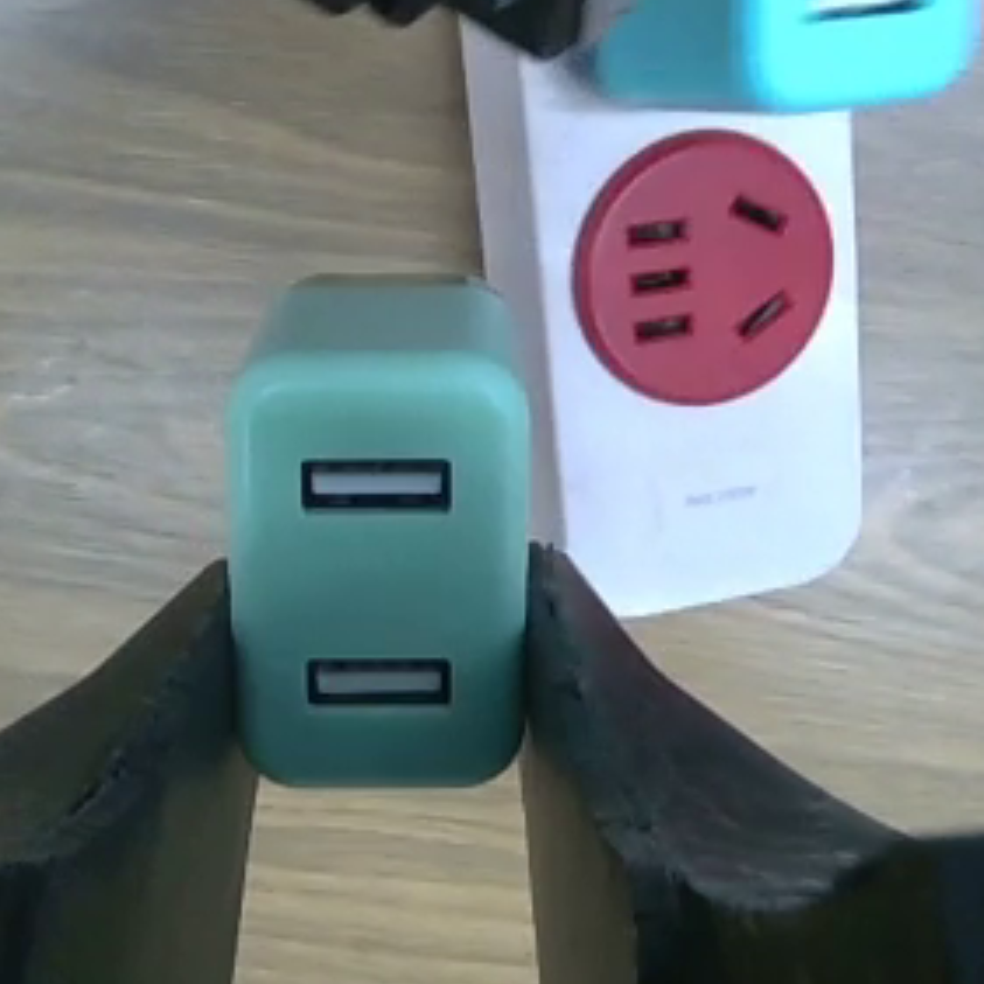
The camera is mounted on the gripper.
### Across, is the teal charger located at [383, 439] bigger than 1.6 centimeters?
Yes.

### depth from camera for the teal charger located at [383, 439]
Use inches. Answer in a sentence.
The range from the camera to the teal charger located at [383, 439] is 4.8 inches.

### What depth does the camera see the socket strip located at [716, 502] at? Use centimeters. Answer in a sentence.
The socket strip located at [716, 502] lies at roughly 20.8 centimeters from the camera.

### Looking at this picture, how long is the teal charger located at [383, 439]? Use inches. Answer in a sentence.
Measured along its longest side, the teal charger located at [383, 439] is about 2.0 inches.

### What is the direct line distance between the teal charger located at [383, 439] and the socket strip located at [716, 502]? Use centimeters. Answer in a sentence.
The vector from the teal charger located at [383, 439] to the socket strip located at [716, 502] has a length of 9.8 centimeters.

